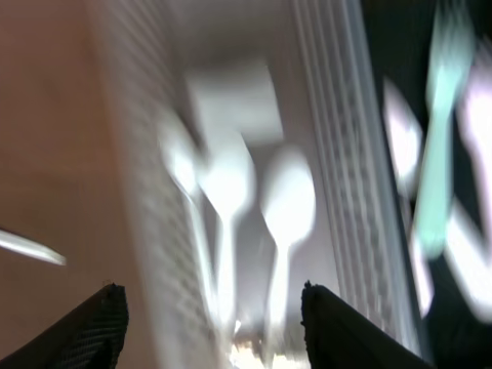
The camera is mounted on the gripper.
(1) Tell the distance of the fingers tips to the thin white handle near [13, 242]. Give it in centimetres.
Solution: That's about 26.0 cm.
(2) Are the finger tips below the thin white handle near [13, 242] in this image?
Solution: Yes.
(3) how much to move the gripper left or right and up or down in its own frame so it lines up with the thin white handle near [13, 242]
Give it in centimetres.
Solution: You'd move 17.2 cm to the left and 10.0 cm down.
